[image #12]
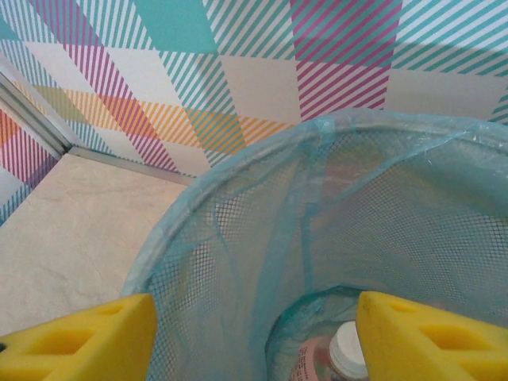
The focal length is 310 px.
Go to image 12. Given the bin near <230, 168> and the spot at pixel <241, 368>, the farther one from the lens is the spot at pixel <241, 368>.
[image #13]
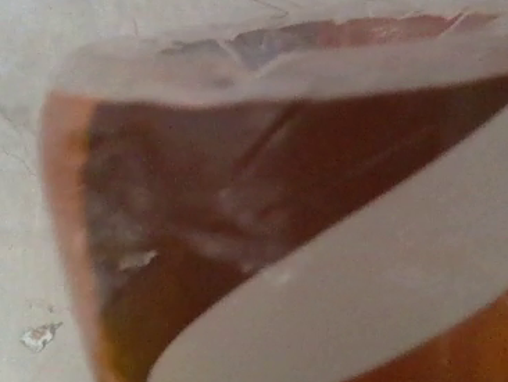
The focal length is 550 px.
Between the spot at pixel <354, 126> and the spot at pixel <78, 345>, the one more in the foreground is the spot at pixel <354, 126>.
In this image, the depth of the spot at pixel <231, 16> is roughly 9.6 centimetres.
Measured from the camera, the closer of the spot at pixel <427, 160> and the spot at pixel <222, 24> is the spot at pixel <427, 160>.
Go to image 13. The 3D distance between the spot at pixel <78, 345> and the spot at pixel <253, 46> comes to 7.4 centimetres.
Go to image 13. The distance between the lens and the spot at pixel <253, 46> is 9.4 centimetres.
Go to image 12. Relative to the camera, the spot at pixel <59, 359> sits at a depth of 5.8 centimetres.
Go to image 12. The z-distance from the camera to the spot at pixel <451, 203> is 21.6 centimetres.
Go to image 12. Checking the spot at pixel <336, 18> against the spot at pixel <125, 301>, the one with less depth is the spot at pixel <125, 301>.
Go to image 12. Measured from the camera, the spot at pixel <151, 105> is 46.9 centimetres away.
